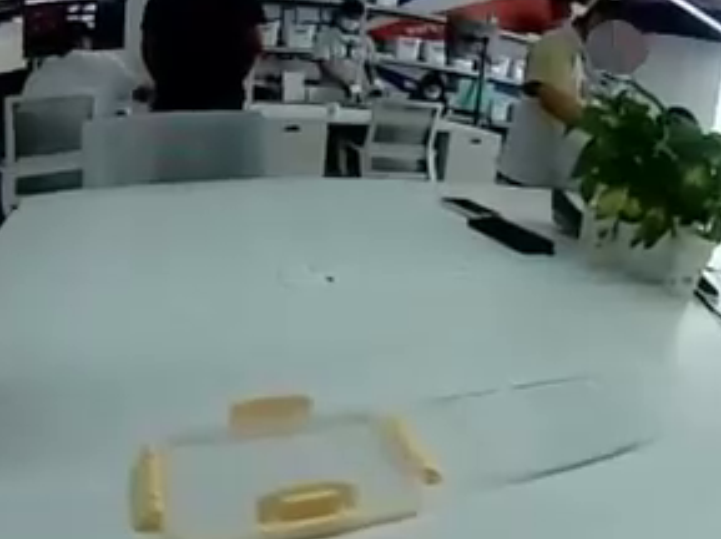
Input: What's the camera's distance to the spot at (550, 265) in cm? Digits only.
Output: 81.7
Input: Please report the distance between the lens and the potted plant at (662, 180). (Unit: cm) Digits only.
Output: 74.0
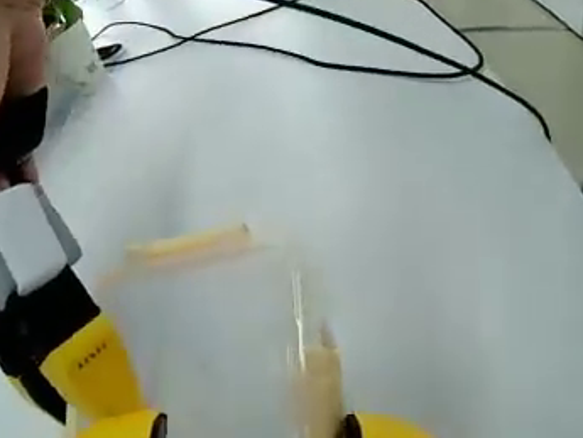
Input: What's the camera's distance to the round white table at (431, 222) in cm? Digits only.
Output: 21.3
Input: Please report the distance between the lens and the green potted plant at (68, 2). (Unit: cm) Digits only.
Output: 39.2
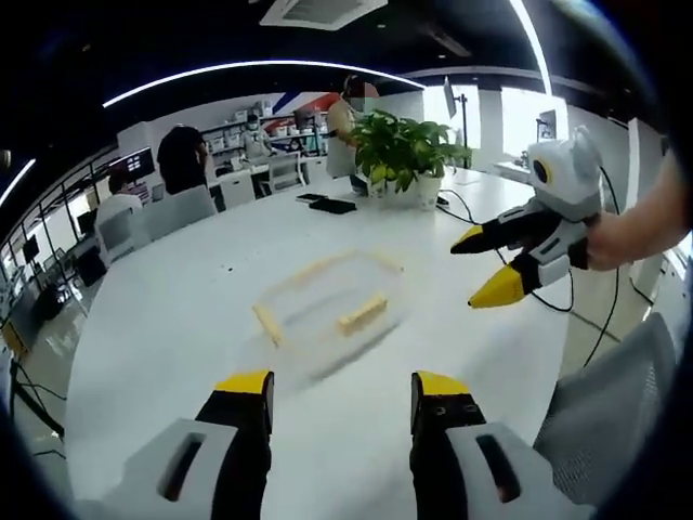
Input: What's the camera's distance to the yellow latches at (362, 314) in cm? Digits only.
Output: 22.3
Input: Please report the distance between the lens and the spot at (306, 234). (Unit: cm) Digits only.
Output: 58.0
